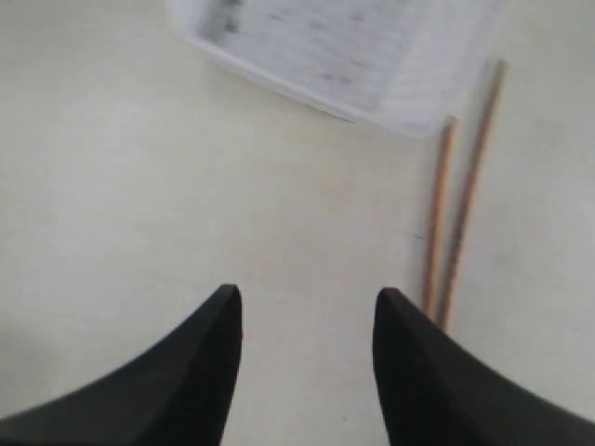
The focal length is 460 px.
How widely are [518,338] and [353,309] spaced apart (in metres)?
0.133

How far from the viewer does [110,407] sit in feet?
0.204

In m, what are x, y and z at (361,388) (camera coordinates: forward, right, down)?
(0.335, 0.047, 0.134)

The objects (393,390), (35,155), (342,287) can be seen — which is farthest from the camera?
(342,287)

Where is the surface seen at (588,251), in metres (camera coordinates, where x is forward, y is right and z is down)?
(0.351, 0.221, 0.035)

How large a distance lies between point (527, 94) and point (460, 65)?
0.055m

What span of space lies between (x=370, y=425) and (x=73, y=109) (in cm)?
29.6

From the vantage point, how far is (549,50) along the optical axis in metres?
0.325

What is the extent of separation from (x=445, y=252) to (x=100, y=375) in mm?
250

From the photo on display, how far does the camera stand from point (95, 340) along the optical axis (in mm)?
299

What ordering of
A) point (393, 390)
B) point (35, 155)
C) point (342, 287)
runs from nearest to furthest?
1. point (393, 390)
2. point (35, 155)
3. point (342, 287)

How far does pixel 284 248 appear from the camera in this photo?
31.1 centimetres

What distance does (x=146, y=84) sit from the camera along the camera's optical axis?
0.283m

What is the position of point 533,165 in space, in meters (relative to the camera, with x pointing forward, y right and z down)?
(0.334, 0.171, -0.028)

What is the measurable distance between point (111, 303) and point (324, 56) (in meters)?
0.211

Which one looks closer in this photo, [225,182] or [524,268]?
[225,182]

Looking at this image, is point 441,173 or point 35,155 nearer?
point 35,155

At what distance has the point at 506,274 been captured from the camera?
0.342 metres

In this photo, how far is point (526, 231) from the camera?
0.340 meters

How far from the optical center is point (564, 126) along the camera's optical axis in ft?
1.097

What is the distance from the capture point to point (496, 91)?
0.322m

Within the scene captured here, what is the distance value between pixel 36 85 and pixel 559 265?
0.377 metres

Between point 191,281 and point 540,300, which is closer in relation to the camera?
point 191,281
